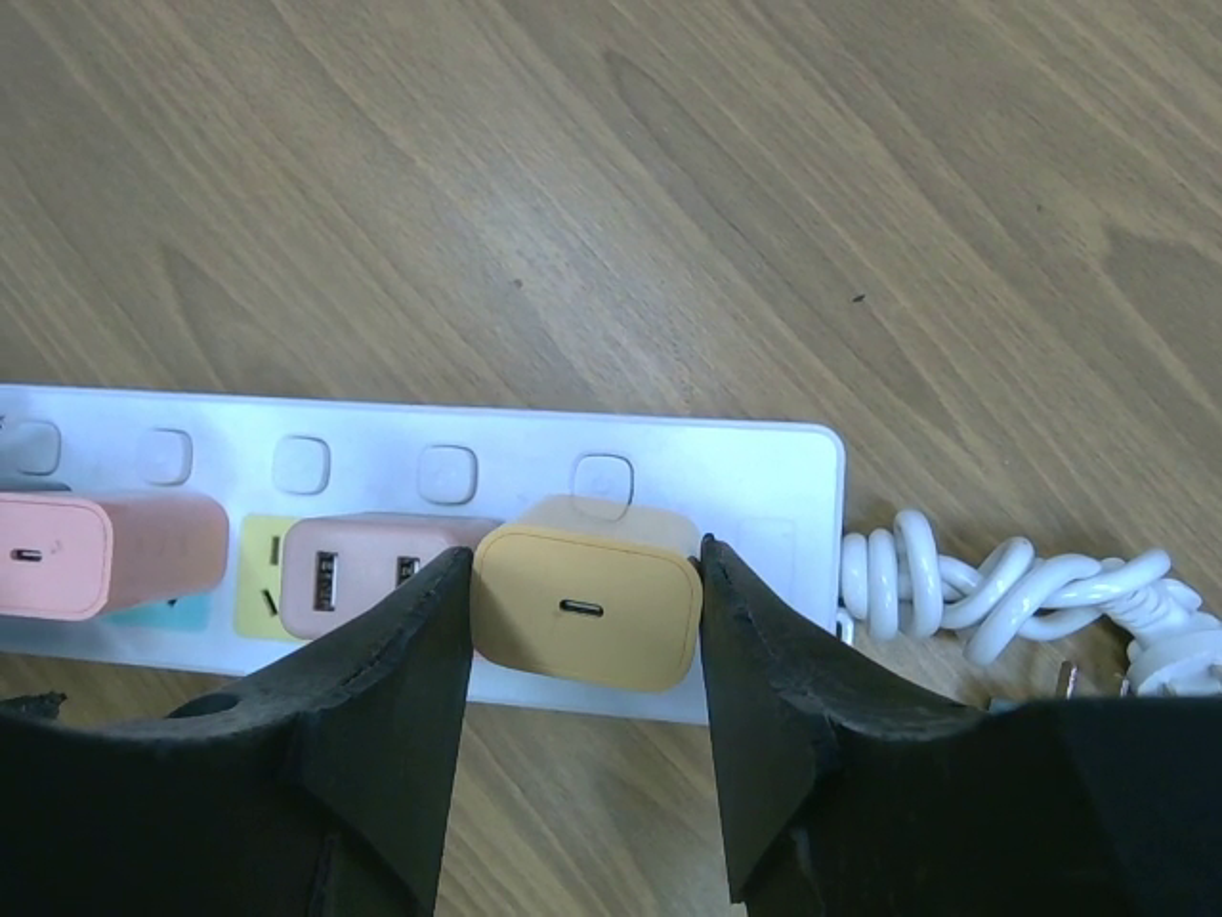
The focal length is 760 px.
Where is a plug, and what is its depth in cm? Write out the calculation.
Location: (83, 558)
Opposite edges: (113, 609), (114, 494)
Apparent span = √((114 - 113)² + (609 - 494)²) = 115 px
Physical span ≈ 2.6 cm
Depth = focal length × physical span / apparent span = 760 × 2.6 / 115 = 17.2 cm
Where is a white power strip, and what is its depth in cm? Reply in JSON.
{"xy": [760, 486], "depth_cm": 19.0}
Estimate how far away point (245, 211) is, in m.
0.244
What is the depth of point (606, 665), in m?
0.137
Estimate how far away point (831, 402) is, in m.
0.218
